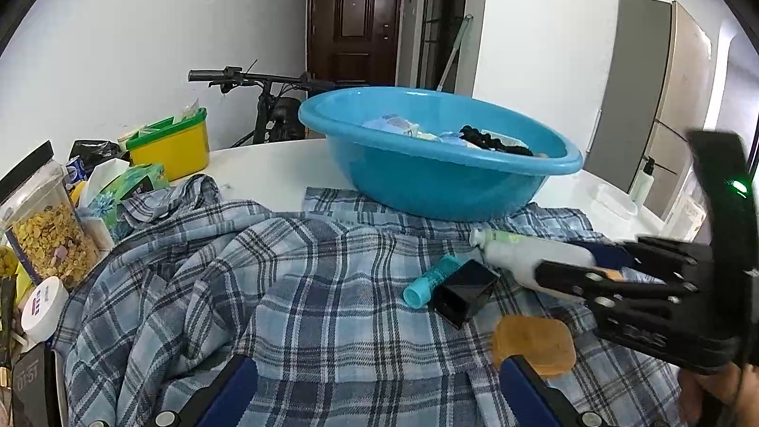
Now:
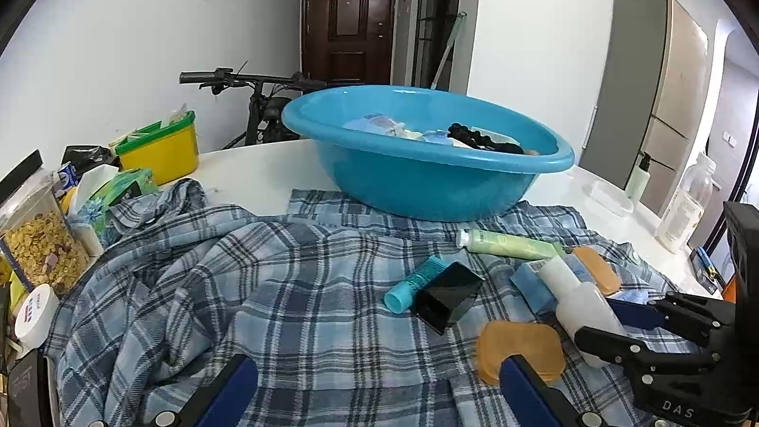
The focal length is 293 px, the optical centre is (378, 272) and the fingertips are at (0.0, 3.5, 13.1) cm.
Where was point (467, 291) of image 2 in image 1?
[482, 288]
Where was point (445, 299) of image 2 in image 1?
[463, 295]
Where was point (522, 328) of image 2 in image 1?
[534, 323]
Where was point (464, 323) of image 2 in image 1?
[479, 318]
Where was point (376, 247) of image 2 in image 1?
[393, 244]
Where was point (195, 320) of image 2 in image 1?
[214, 313]
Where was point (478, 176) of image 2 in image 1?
[491, 177]
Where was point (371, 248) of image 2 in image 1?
[388, 245]
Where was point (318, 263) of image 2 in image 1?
[337, 259]
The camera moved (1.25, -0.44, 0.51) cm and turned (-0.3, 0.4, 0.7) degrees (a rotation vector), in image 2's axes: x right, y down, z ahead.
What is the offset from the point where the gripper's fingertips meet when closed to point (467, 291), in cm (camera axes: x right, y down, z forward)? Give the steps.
Same point in image 1: (482, 288)
Lens distortion: too large to triangulate
Estimated depth ≈ 18.8 cm
Right of the camera ≈ 5.9 cm
Down from the camera ≈ 1.3 cm
Offset = (right, down, depth) - fingertips = (5.9, 1.3, 18.8) - (0.0, 3.5, 13.1) = (5.9, -2.2, 5.7) cm
Would the fingertips close on that exact spot? no
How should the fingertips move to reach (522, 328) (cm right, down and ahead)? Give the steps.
Same point in image 1: (534, 323)
Lens distortion: too large to triangulate
Estimated depth ≈ 17.8 cm
Right of the camera ≈ 9.7 cm
Down from the camera ≈ 3.8 cm
Offset = (right, down, depth) - fingertips = (9.7, 3.8, 17.8) - (0.0, 3.5, 13.1) = (9.7, 0.3, 4.7) cm
Would the fingertips close on that exact spot? no
